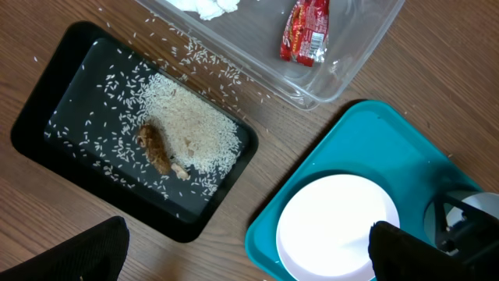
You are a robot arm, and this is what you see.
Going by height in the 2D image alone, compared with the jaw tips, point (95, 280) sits lower.
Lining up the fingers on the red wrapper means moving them 0.070 m to the right and 0.056 m up.
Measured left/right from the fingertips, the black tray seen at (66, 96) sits 0.250 m to the left.
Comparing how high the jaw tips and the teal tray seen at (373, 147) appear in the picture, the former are lower.
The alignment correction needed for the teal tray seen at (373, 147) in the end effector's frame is 0.183 m to the right and 0.103 m down.
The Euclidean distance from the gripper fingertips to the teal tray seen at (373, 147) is 0.338 m.
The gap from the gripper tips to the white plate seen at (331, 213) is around 0.326 m.
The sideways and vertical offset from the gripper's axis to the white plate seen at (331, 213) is 0.124 m to the right and 0.197 m down.
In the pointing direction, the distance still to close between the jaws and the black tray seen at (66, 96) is 0.260 m.
